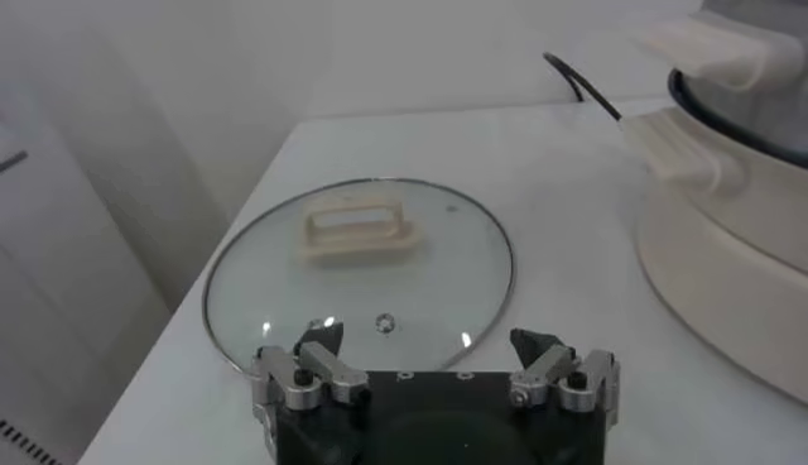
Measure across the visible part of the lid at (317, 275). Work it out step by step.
Physical size ≈ 27.5 cm
Opposite edges: (208, 277), (512, 273)
Apparent size = √((512 - 208)² + (277 - 273)²) = 304 px
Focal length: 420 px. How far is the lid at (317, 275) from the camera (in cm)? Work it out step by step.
Depth = focal length · physical size / apparent size = 420 · 27.5 / 304 = 38.0 cm
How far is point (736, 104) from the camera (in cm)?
23.0
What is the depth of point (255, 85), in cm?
63.3
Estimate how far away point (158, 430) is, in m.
0.276
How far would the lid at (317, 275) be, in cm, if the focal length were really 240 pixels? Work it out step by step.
Depth = focal length · physical size / apparent size = 240 · 27.5 / 304 = 21.7 cm
